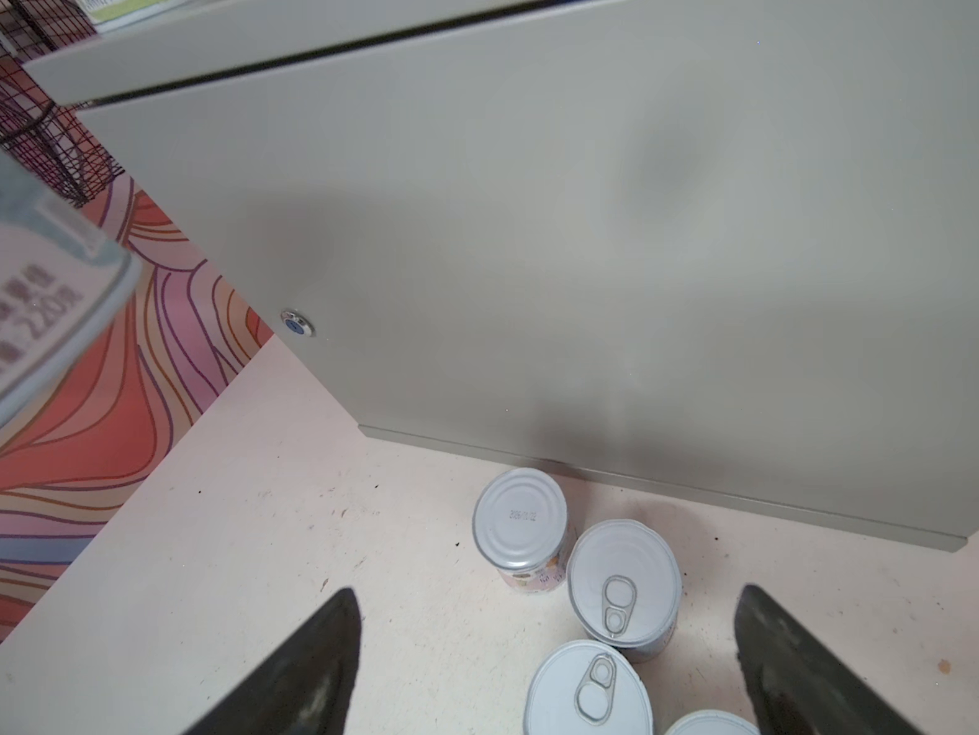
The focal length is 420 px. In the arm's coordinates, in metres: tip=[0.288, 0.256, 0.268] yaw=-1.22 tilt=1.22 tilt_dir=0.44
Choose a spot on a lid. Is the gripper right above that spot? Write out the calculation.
Lid: at (587, 705)
Spot straight below the gripper: (613, 710)
Error right in the image: about -0.015 m
Error up in the image: about 0.002 m
Image right, in the arm's axes = (cos(yaw), sin(yaw)) = (cos(-1.22), sin(-1.22)) = (0.344, -0.939)
Image up, in the arm's axes = (-sin(yaw), cos(yaw)) = (0.939, 0.344)
Move = error right * image right + error up * image up = -0.015 * (0.344, -0.939) + 0.002 * (0.939, 0.344) = (-0.003, 0.015) m
New position = tip + move = (0.288, 0.256) + (-0.003, 0.015) = (0.285, 0.271) m
Length of the move = sqrt((-0.003)^2 + 0.015^2) = 0.015 m
Lined up (within 0.02 m)? 0.015 < 0.02, so yes
